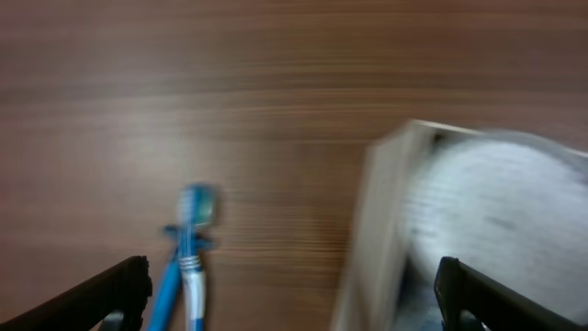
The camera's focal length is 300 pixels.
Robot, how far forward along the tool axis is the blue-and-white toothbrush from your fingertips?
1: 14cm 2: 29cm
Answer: 1
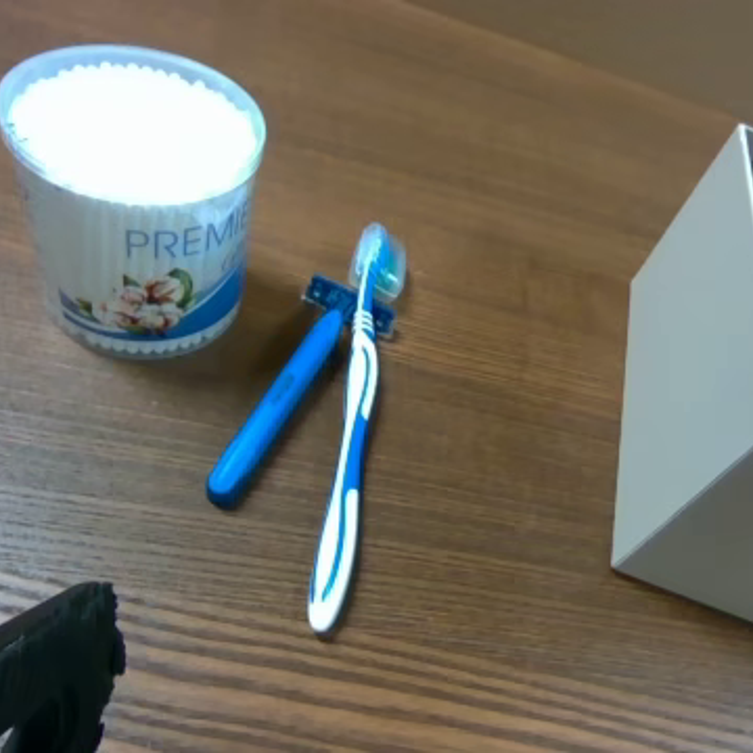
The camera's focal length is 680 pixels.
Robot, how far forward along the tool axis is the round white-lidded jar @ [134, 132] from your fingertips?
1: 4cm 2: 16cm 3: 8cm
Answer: 2
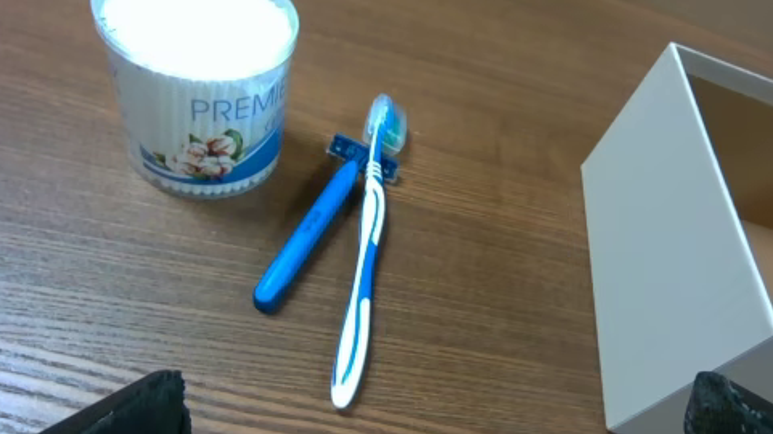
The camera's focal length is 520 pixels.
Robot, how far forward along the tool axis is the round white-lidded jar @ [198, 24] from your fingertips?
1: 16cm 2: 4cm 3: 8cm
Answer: 1
